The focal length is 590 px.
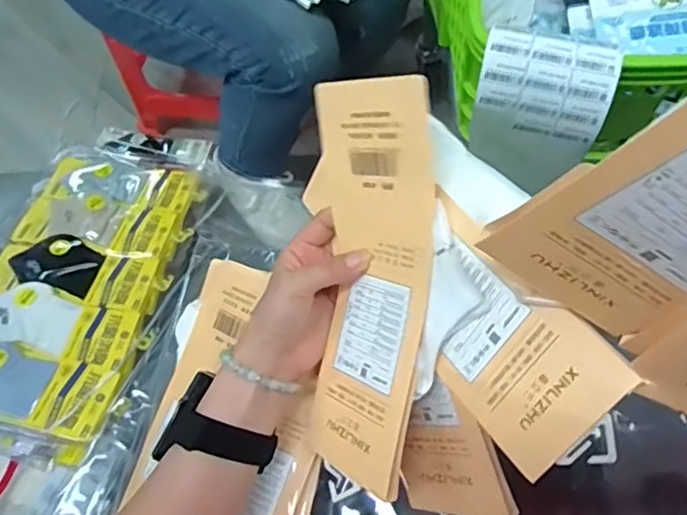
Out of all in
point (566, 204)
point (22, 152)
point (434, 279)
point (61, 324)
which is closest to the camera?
point (566, 204)

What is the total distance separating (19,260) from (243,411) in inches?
25.95

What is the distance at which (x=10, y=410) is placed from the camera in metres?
0.814

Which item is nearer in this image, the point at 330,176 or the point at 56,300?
the point at 330,176

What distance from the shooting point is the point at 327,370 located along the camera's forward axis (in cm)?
42.1

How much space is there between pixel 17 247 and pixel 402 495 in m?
0.745

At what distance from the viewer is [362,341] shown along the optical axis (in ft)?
1.293

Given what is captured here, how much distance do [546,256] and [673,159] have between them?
8.4 cm

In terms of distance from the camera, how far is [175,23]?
0.787 meters

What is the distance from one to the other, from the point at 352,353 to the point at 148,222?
0.632 m

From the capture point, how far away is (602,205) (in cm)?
21.5

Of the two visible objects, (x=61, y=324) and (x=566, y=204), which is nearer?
(x=566, y=204)

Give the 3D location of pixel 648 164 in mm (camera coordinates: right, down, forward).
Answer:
(101, -31, 190)

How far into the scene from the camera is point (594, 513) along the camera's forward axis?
1.225 feet

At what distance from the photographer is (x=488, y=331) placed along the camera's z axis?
33.5 centimetres

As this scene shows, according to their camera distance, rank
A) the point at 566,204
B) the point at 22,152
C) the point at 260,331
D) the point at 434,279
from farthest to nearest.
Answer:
the point at 22,152 > the point at 260,331 > the point at 434,279 > the point at 566,204

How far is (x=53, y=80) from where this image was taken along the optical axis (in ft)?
4.960

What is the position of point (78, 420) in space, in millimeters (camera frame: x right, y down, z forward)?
(-331, 206, 775)

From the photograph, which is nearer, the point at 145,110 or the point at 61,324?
the point at 61,324

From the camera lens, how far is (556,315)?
1.005 feet

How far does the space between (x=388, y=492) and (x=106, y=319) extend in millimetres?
597

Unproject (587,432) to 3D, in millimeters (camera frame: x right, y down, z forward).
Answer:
(128, 92, 302)

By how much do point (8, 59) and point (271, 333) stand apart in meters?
1.464
